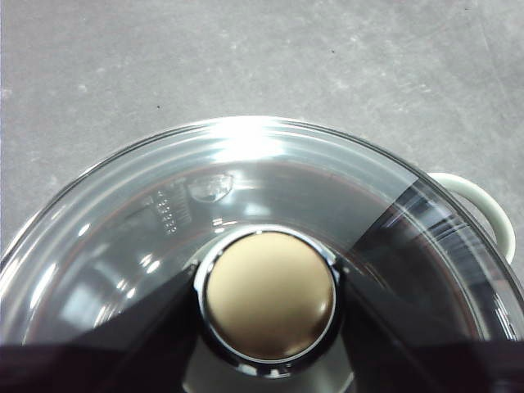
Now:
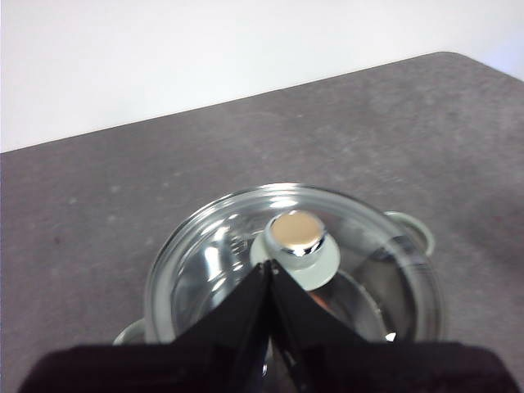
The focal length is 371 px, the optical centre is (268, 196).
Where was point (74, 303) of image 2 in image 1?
out of view
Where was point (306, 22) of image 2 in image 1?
out of view
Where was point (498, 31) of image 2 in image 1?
out of view
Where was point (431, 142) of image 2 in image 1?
[473, 31]
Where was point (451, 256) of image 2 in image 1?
hidden
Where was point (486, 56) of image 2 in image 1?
out of view
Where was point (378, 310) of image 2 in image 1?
hidden
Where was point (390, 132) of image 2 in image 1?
[418, 13]
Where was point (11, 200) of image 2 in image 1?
out of view
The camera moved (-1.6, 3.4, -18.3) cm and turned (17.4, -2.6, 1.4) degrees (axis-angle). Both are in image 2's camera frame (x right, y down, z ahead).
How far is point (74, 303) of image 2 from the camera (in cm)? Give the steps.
Same point in image 1: out of view, so can't triangulate
Depth by eye ≈ 45.5 cm
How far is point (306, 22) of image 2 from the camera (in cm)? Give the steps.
Same point in image 1: out of view, so can't triangulate
Depth by eye ≈ 80.9 cm
